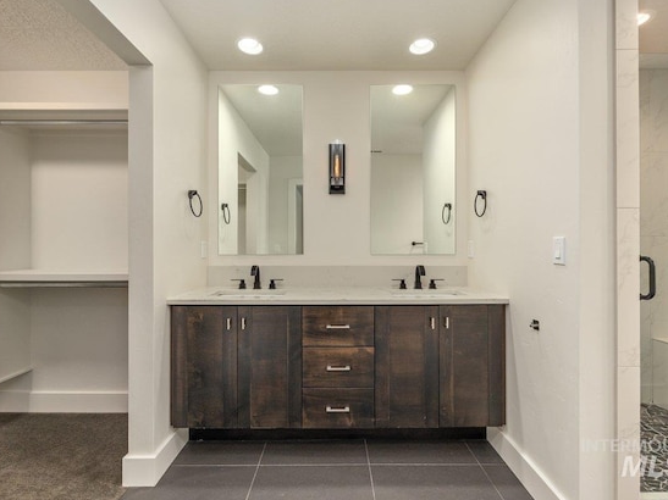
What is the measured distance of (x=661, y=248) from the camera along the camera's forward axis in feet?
8.97

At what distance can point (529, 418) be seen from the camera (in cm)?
202

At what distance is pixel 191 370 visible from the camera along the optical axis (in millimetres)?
2306

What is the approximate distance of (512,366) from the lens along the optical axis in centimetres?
223

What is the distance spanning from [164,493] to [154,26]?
230 centimetres

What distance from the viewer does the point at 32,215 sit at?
2.99m

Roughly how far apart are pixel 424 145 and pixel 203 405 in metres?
2.25

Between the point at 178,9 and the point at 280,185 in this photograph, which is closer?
the point at 178,9

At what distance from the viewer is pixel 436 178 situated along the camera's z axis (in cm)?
302

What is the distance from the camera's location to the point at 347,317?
234 cm

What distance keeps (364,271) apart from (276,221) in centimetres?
74

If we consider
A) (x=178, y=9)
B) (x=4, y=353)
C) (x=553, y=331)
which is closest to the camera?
(x=553, y=331)

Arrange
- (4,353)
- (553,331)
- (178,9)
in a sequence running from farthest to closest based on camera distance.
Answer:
(4,353) → (178,9) → (553,331)

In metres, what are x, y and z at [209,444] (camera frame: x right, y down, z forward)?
(-0.74, 1.17, 2.48)

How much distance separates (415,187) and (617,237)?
156 centimetres

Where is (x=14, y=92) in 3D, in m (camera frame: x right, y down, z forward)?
(-2.20, -1.09, 2.90)

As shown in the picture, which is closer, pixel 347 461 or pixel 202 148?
pixel 347 461

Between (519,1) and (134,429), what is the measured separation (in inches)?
115

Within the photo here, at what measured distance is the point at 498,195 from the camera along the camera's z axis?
2.41 metres

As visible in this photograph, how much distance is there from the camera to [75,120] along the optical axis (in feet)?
8.98

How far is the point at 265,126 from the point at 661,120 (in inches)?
108

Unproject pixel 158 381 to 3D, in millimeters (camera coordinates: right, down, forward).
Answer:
(-908, 679, 2153)

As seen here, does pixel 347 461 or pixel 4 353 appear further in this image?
pixel 4 353
